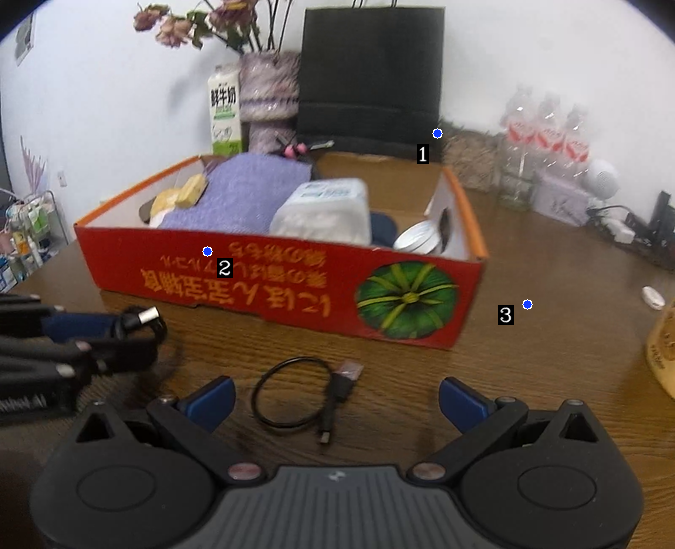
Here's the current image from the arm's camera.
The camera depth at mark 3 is twenty-four centimetres.
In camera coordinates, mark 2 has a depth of eighteen centimetres.
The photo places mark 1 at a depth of forty-five centimetres.
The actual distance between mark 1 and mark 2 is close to forty-four centimetres.
